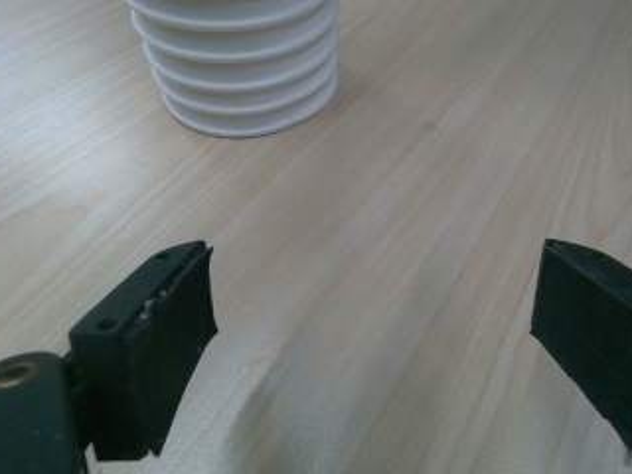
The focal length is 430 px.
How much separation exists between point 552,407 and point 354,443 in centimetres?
5.9

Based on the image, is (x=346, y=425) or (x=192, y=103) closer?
(x=346, y=425)

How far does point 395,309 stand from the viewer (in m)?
0.142

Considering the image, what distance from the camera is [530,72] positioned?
0.218 metres

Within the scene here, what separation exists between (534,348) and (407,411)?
0.151 ft

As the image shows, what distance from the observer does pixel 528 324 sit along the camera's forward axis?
0.448ft

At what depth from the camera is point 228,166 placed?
0.182m

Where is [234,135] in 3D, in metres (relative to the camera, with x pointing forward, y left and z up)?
(0.189, 0.036, 0.044)

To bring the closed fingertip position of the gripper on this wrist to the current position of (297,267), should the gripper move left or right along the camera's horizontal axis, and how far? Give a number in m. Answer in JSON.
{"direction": "left", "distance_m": 0.020}

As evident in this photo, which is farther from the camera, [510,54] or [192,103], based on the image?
[510,54]

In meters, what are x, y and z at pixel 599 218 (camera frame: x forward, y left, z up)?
(0.161, -0.110, 0.007)

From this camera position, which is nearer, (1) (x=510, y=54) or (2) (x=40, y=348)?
(2) (x=40, y=348)

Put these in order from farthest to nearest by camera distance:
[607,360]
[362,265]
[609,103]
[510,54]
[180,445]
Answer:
[510,54], [609,103], [362,265], [180,445], [607,360]

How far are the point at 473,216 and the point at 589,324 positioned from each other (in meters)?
0.094

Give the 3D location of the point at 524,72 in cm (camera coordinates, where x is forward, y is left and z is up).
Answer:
(21.8, -10.9, 8.6)

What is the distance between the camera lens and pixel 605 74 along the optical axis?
0.711ft

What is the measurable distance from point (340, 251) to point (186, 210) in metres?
0.063

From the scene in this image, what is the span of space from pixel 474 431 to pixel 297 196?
0.103 meters

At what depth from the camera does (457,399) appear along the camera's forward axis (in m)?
0.124

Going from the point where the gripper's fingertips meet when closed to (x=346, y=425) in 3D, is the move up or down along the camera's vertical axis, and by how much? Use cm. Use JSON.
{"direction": "down", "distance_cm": 4.6}

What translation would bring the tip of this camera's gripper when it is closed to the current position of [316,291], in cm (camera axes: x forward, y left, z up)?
(3.3, 1.3, -1.1)

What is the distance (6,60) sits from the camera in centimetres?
23.5

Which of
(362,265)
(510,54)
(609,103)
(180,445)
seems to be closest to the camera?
(180,445)

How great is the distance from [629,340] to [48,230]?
0.595 ft

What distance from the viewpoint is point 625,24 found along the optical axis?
245 mm

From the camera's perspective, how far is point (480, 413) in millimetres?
121

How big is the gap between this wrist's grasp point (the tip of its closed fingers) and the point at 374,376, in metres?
0.038
